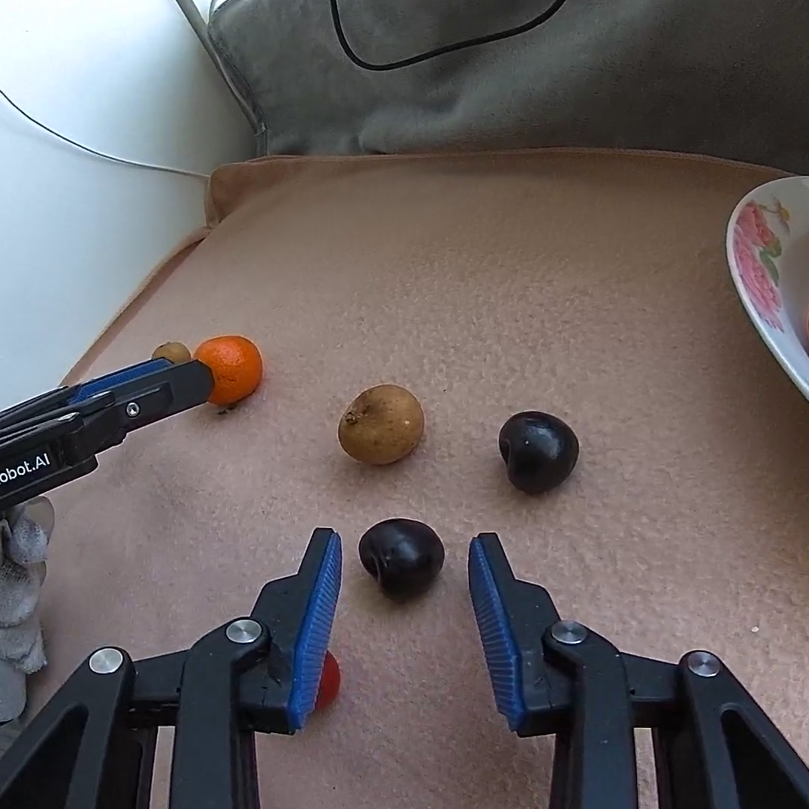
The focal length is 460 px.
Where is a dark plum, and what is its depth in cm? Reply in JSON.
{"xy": [540, 449], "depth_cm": 12.9}
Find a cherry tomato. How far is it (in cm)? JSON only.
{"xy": [331, 689], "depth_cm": 11.3}
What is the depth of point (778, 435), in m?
0.113
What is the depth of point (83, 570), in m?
0.189
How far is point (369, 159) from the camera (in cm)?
32.3
